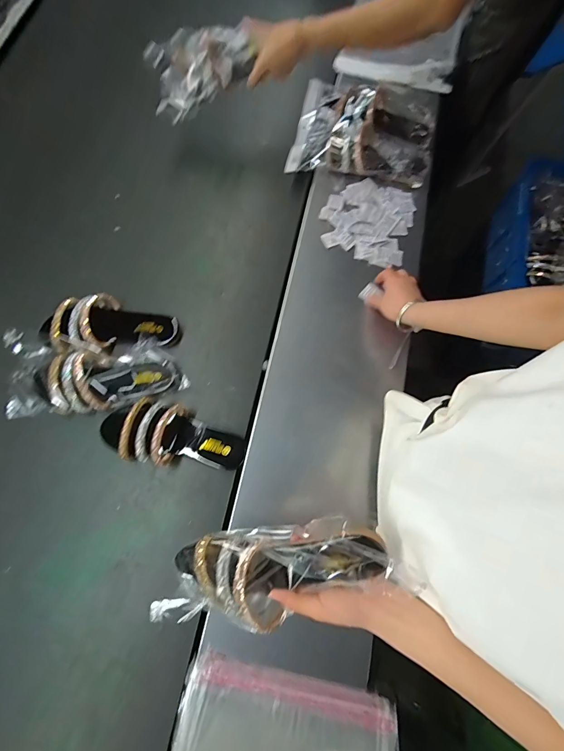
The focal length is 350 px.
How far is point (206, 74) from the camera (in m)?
0.639
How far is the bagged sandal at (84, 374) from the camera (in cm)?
61.5
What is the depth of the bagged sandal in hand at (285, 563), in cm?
37.9
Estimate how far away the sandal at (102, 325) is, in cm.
62.7
